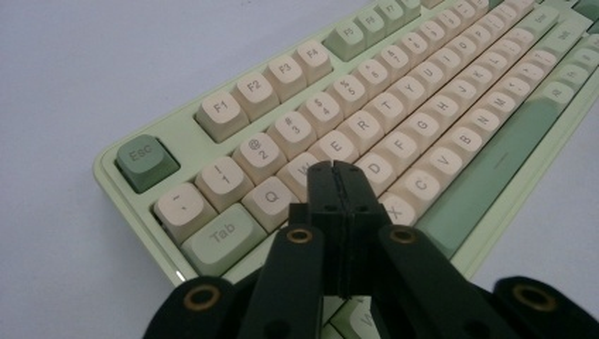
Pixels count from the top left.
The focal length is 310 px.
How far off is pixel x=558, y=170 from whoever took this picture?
Roughly 17.9 centimetres from the viewpoint.
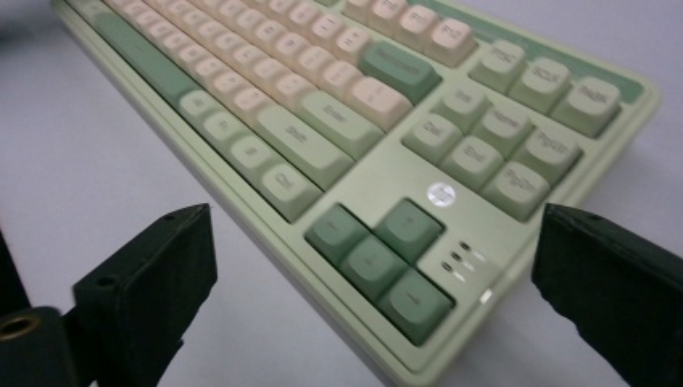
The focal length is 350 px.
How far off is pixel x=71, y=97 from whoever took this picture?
Roughly 23.5 centimetres from the viewpoint.
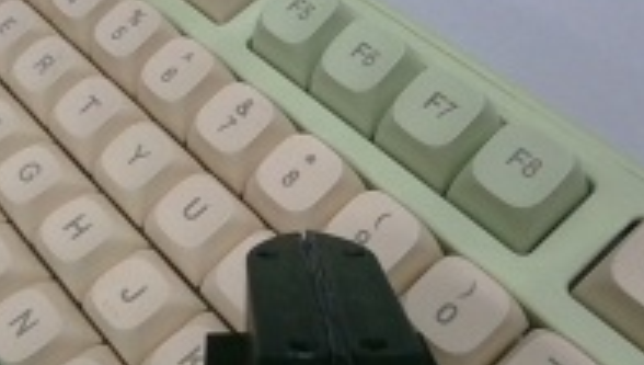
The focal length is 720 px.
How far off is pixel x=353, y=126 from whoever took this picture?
Roughly 14.8 centimetres from the viewpoint.
